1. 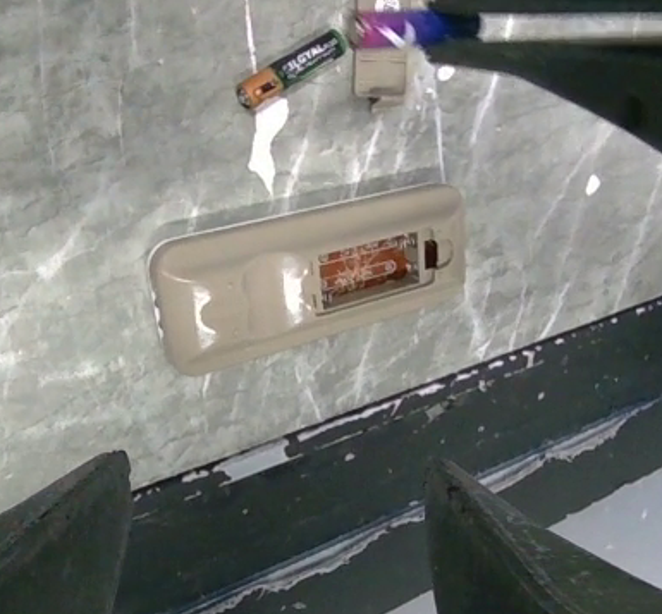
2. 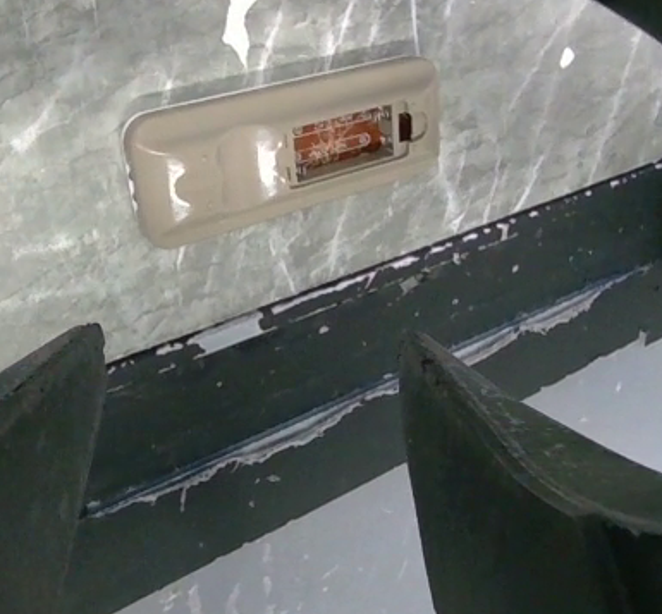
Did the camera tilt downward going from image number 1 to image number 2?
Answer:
yes
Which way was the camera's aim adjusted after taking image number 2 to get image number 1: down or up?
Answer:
up
